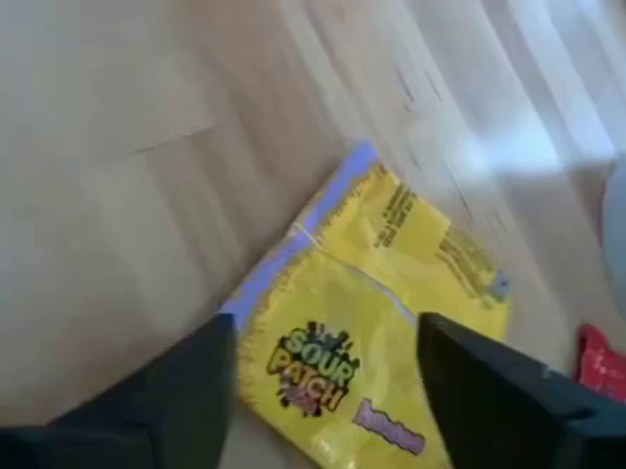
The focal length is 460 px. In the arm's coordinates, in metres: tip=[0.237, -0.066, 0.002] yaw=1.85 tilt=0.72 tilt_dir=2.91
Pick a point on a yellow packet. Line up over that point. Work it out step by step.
Yellow packet: pixel (360, 333)
Going straight down, the gripper lands at: (316, 334)
Gap right in the picture ≈ 0.014 m
Gap up in the picture ≈ 0.000 m
Picture right, in the arm's axes = (cos(yaw), sin(yaw)) = (cos(1.85), sin(1.85)) = (-0.276, 0.961)
Picture up, in the arm's axes = (-sin(yaw), cos(yaw)) = (-0.961, -0.276)
Move = gap right × picture right + gap up × picture up = 0.014 × (-0.276, 0.961) + 0.000 × (-0.961, -0.276) = (-0.004, 0.013) m
Goal = tip + move = (0.237, -0.066) + (-0.004, 0.013) = (0.233, -0.053) m
Distance to move = √((-0.004)² + 0.013²) = 0.014 m
Lined up before the move (within 0.02 m)? 0.014 < 0.02, so yes
